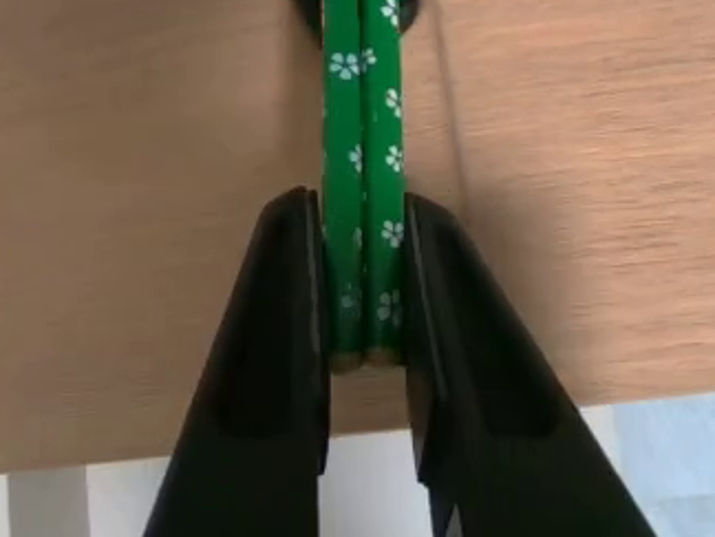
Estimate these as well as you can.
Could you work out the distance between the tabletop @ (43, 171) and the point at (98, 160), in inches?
0.4

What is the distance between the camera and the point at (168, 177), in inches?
5.2

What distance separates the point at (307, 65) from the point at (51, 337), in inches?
2.7

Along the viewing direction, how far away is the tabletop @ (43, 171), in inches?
5.2

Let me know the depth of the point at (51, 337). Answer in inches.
5.1

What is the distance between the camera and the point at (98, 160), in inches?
5.2

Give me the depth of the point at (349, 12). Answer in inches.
4.6

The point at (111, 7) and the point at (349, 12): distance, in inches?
2.0

